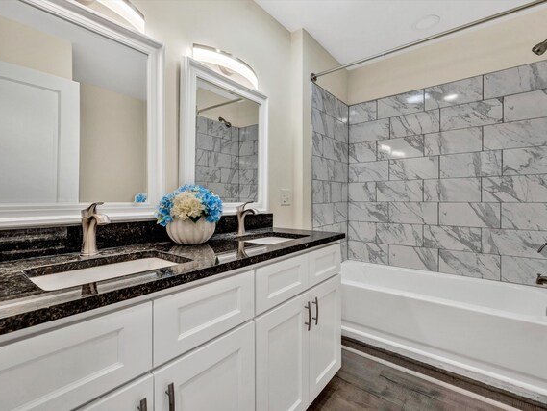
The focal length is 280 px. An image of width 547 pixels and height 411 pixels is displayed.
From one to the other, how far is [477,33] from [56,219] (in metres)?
3.18

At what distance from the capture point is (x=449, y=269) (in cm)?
249

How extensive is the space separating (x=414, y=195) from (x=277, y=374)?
213cm

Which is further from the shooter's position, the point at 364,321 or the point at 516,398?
the point at 364,321

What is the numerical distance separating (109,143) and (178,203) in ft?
1.26

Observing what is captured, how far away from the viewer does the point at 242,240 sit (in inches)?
59.9

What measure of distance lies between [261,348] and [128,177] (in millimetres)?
934

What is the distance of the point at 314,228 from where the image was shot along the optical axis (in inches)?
95.8

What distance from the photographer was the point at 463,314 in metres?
1.74

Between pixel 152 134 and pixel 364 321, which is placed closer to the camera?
pixel 152 134

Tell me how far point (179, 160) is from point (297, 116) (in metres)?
1.19

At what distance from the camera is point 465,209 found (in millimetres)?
2420

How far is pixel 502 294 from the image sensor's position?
86.4 inches

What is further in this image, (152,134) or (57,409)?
(152,134)

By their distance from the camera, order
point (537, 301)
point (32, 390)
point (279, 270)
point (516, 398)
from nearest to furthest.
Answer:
point (32, 390)
point (279, 270)
point (516, 398)
point (537, 301)

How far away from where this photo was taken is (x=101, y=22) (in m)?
1.15

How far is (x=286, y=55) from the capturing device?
2.27m

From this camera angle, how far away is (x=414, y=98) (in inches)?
104

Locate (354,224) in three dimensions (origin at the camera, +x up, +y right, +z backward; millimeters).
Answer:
(-205, 860, -3005)

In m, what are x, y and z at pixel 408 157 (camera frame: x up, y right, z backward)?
(0.46, 1.28, -2.68)

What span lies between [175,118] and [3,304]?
111 centimetres

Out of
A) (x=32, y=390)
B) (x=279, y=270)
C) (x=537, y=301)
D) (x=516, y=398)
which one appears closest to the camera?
(x=32, y=390)

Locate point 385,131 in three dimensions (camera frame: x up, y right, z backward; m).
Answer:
(0.73, 1.11, -2.80)
